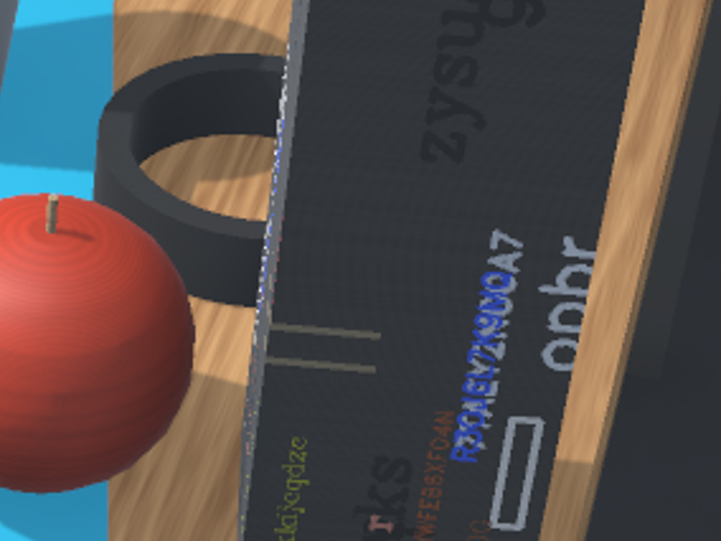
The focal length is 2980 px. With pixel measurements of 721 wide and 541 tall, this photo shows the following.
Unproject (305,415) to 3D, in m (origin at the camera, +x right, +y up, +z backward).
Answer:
(-0.013, -0.034, -0.695)

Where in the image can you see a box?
(435, 189)

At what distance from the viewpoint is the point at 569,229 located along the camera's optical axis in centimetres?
66.2

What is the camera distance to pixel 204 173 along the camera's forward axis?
88.5 centimetres

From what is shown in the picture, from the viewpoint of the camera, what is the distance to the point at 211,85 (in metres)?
0.89

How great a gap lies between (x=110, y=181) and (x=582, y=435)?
0.496 ft

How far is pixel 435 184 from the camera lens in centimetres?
65.5

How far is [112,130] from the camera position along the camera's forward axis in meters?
0.85

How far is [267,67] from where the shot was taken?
890 millimetres

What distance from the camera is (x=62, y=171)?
2.877 ft

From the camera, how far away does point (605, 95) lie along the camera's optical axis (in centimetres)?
64.1

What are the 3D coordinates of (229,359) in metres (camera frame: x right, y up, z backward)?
(-0.036, -0.024, -0.818)
